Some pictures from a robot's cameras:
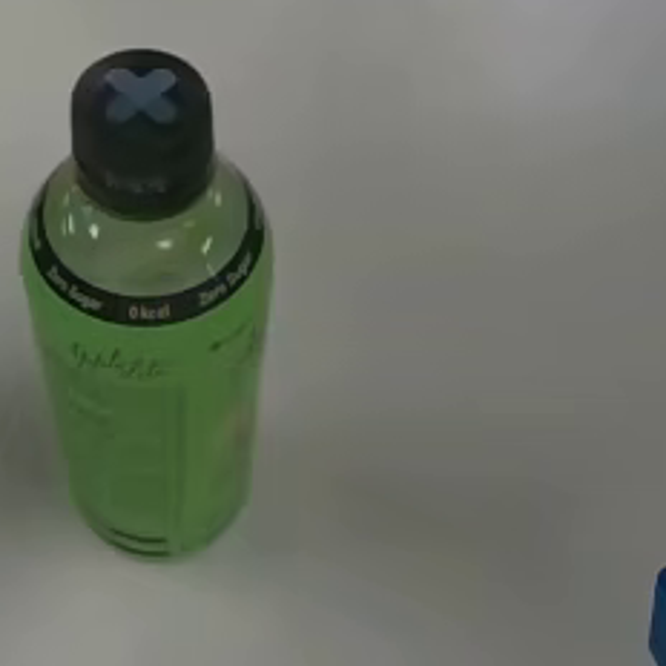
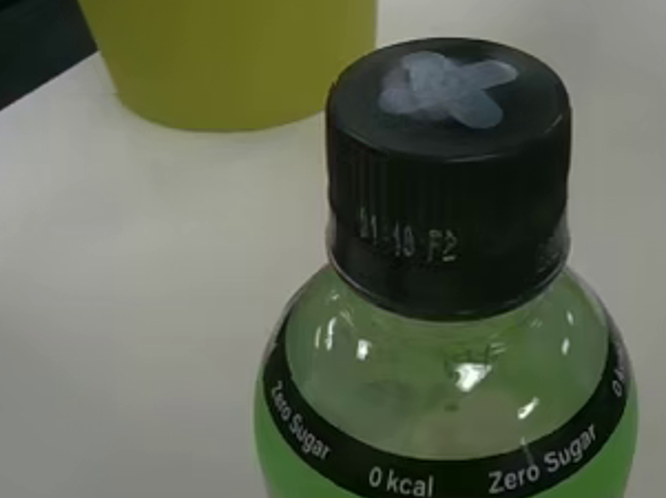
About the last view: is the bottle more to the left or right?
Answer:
right
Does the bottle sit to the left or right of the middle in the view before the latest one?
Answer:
left
